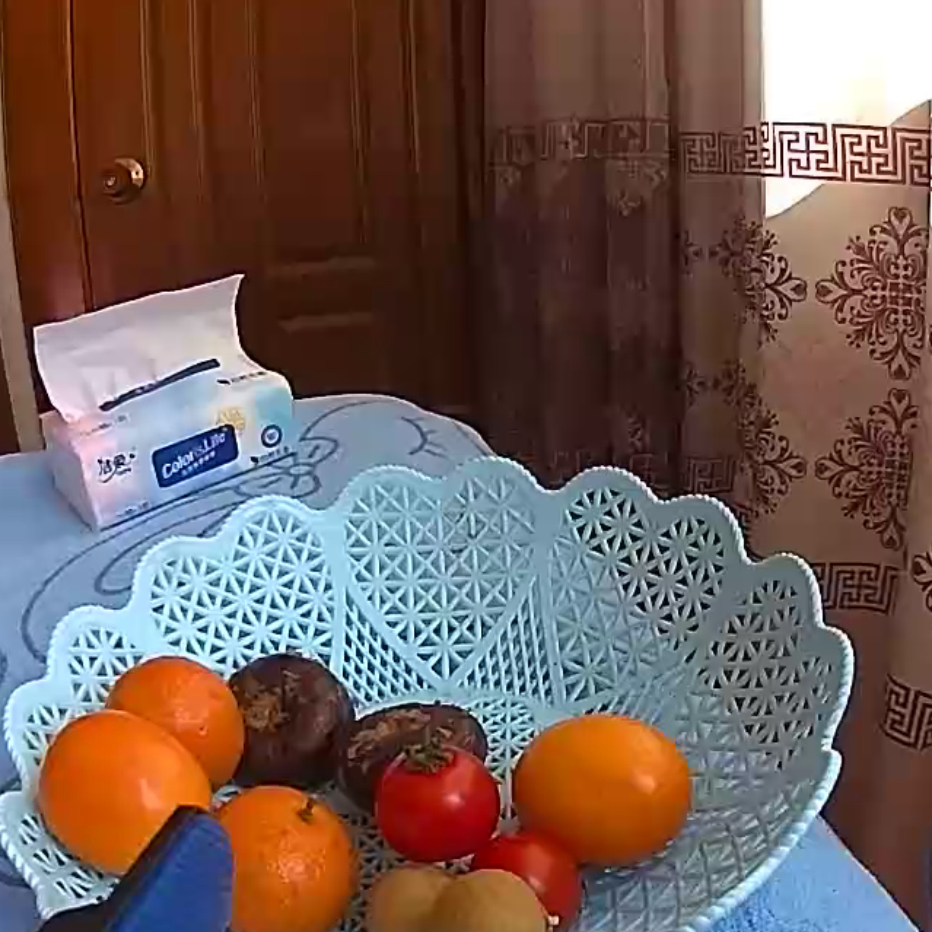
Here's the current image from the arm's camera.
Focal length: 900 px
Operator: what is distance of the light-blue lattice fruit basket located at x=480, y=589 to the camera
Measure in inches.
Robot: I'd say 12.0in.
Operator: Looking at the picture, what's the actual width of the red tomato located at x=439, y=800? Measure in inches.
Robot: Probably around 1.1in.
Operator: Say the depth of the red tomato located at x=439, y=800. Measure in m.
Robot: 0.195m.
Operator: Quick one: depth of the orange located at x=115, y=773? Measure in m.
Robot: The depth is 0.176m.
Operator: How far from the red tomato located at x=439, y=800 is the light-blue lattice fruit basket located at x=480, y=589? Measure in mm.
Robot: Estimated: 119mm.
